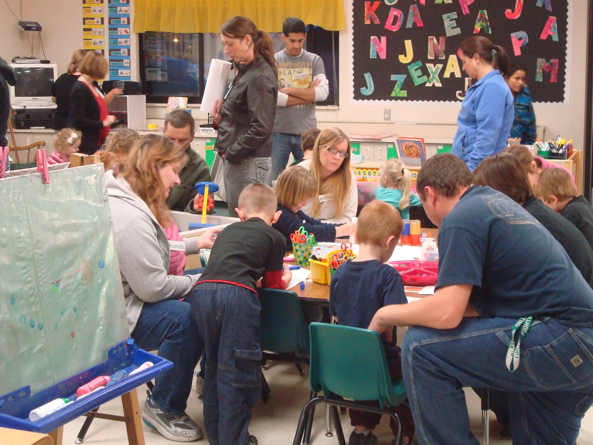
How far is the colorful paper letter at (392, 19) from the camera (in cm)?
784.8
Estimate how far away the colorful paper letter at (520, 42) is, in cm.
744.9
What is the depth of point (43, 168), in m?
2.012
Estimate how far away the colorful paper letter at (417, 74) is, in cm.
784.0
